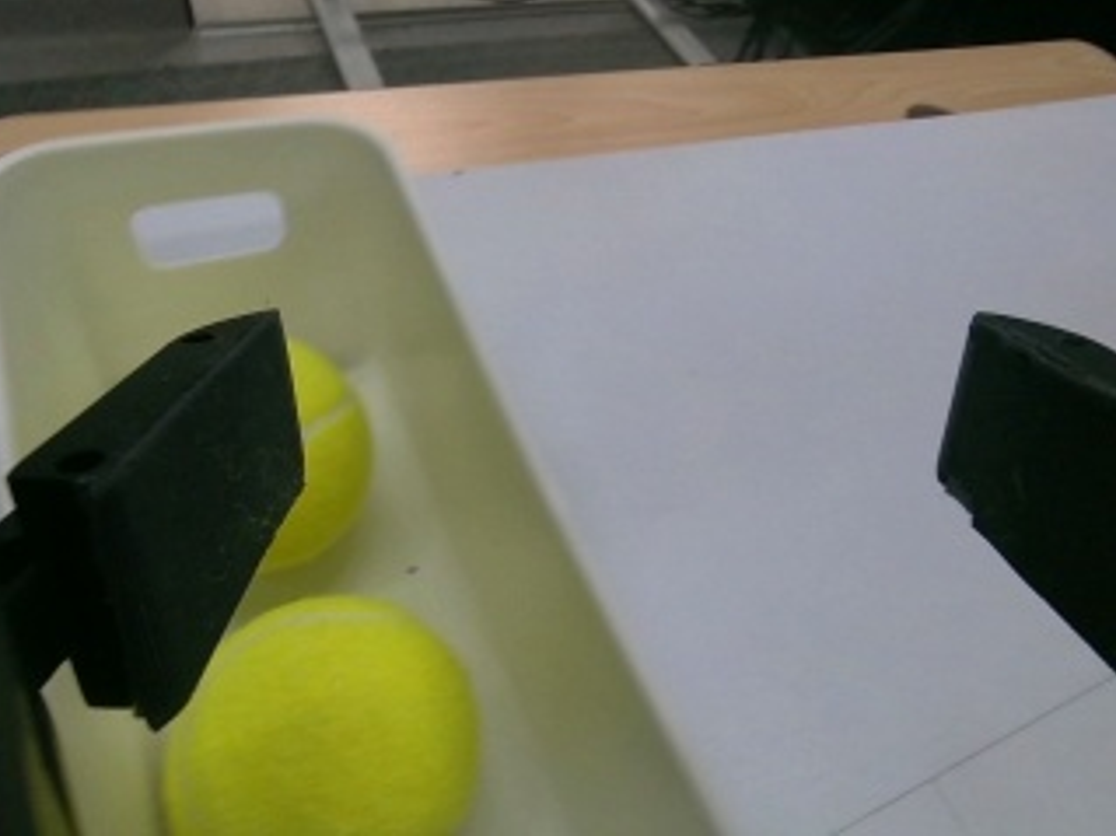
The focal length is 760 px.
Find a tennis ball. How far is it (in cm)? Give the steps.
Position in the image: (330, 407)
Endpoints: (311, 556), (334, 365)
Size in the image = sqrt((334 - 311)^2 + (556 - 365)^2) = 192 px
Physical size ≈ 5.4 cm
Depth = focal length * physical size / size in the image = 760 * 5.4 / 192 = 21.4 cm
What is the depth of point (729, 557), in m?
0.261
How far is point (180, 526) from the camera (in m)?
0.071
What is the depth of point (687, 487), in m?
0.275
